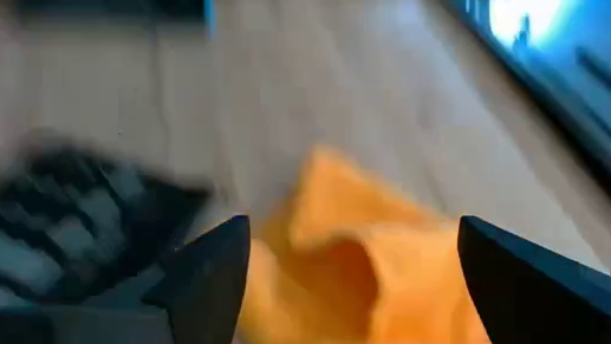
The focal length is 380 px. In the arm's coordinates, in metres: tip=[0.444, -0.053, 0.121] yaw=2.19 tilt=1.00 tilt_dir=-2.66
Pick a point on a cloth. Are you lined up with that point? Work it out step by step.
Cloth: pixel (358, 313)
Where the gripper would land, going straight down: (300, 332)
Gap right in the picture ≈ 0.028 m
Gap up in the picture ≈ 0.007 m
Picture right, in the arm's axes = (cos(yaw), sin(yaw)) = (cos(2.19), sin(2.19)) = (-0.580, 0.814)
Picture up, in the arm's axes = (-sin(yaw), cos(yaw)) = (-0.814, -0.580)
Move = gap right × picture right + gap up × picture up = 0.028 × (-0.580, 0.814) + 0.007 × (-0.814, -0.580) = (-0.022, 0.019) m
Target = tip + move = (0.444, -0.053) + (-0.022, 0.019) = (0.422, -0.034) m
Distance to move = √((-0.022)² + 0.019²) = 0.029 m
Lined up (within 0.02 m)? 0.029 ≥ 0.02, so no
